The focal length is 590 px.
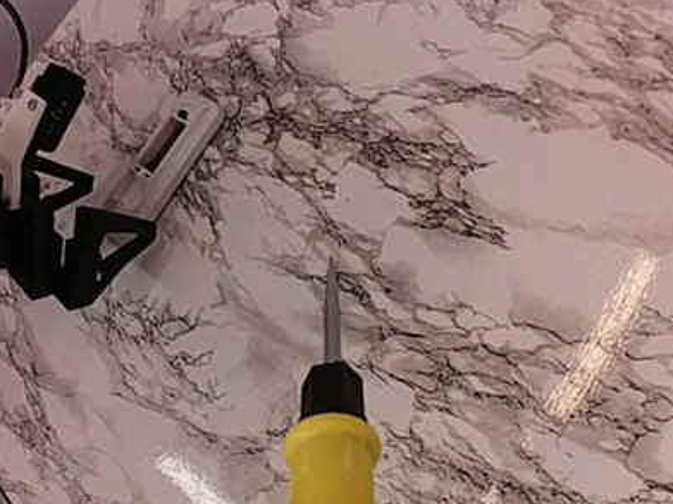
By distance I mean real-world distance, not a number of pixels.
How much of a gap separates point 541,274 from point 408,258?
83mm

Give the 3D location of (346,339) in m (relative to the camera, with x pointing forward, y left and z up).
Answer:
(0.367, -0.007, -0.054)

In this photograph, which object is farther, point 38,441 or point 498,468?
point 38,441

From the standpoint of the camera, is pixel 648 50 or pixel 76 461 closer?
pixel 648 50

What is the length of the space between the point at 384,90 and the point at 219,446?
0.27 metres

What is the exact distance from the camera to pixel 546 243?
0.34 metres

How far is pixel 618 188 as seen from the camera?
335mm

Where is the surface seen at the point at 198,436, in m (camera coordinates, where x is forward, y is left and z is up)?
(0.381, 0.092, -0.125)

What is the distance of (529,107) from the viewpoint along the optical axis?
14.60 inches

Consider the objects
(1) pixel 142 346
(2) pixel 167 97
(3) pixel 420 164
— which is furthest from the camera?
(2) pixel 167 97

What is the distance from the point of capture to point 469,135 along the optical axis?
0.38 metres

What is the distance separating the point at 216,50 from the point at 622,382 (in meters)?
0.41

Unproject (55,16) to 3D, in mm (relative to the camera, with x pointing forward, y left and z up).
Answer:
(655, 354, 299)

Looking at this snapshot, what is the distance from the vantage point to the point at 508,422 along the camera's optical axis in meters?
0.32

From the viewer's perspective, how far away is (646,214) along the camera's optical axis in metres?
0.32

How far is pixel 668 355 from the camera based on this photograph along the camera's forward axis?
297mm

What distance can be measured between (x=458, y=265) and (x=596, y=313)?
0.290 feet

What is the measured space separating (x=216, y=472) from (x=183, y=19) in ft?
1.30

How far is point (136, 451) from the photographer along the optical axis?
0.39 meters

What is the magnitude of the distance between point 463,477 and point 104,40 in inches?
20.48

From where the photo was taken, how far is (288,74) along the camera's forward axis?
44.8cm

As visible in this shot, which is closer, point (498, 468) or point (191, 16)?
point (498, 468)

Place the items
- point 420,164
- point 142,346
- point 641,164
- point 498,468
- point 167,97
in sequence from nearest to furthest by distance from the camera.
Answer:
point 498,468
point 641,164
point 420,164
point 142,346
point 167,97
